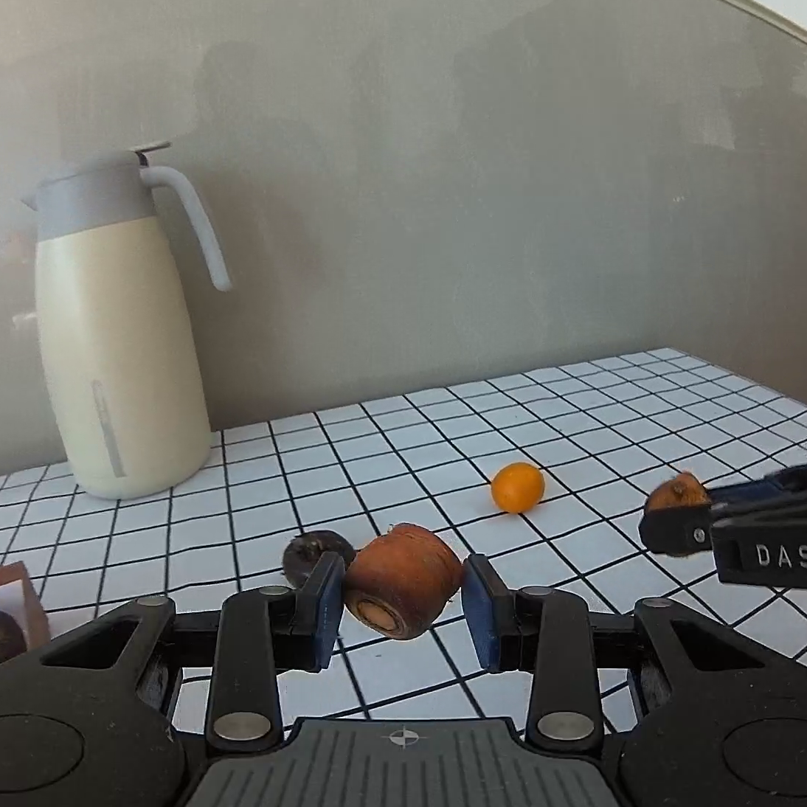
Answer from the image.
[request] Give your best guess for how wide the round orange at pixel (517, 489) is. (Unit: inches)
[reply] 1.4 in.
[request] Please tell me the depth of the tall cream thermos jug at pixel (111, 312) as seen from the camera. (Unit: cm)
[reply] 35.5 cm.
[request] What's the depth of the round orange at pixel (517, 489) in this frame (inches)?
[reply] 13.9 in.
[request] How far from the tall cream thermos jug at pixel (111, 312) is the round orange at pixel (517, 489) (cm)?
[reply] 31.2 cm.
